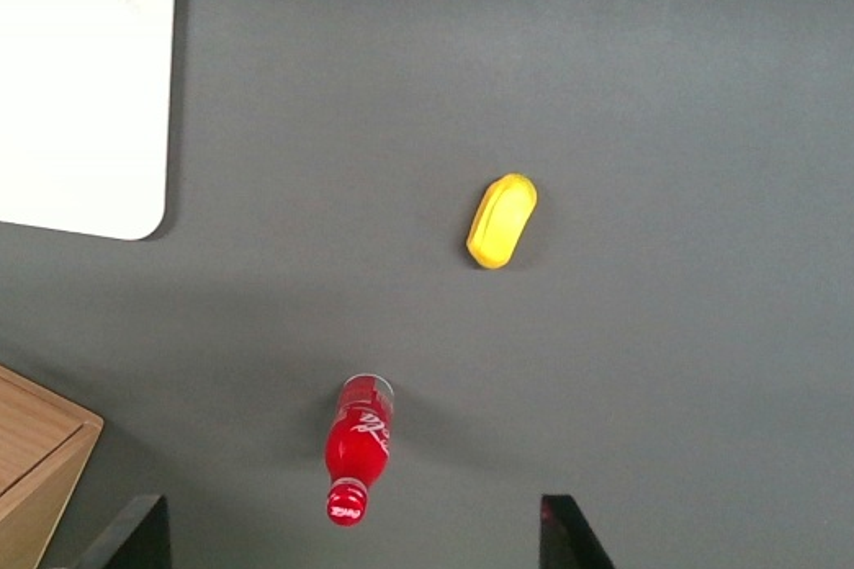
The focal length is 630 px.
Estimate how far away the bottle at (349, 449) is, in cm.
51.8
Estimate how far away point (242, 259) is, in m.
0.58
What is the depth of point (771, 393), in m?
0.60
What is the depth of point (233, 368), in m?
0.61
